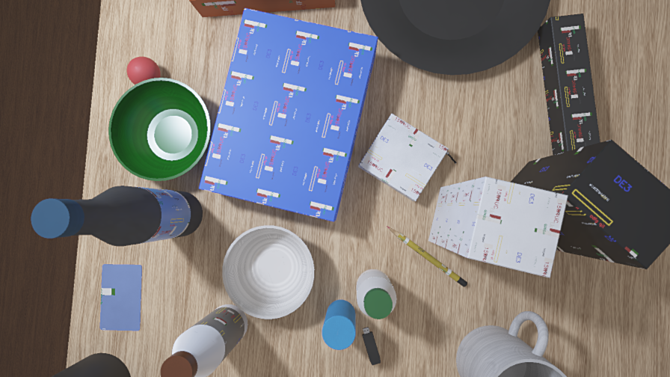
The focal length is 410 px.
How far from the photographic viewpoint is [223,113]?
479 millimetres

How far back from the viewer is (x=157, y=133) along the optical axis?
539 millimetres

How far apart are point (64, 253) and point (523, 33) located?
1.64 metres

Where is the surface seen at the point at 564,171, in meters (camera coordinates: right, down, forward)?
(0.219, -0.016, 0.386)

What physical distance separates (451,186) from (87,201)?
36.2 centimetres

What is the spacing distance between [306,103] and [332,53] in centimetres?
6.7

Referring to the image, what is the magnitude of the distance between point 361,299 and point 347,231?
0.11 metres

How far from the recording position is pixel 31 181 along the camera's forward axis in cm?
151.4

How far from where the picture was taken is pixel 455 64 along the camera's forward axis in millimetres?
513

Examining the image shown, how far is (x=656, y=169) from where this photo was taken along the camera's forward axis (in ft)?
1.68

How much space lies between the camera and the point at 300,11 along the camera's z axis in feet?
1.78

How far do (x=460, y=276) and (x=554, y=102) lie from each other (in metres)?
0.25

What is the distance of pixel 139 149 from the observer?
1.738 feet

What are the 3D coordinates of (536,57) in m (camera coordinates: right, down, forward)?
(0.261, -0.169, 0.525)

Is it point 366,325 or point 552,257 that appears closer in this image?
point 552,257

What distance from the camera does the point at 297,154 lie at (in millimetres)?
472

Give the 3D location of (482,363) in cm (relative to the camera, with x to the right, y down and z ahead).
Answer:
(15.8, 18.7, 43.4)

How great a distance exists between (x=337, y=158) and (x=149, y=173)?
241 millimetres

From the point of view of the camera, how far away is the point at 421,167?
500 mm

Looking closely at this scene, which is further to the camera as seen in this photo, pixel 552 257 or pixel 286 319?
pixel 286 319

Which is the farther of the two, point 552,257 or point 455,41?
point 455,41
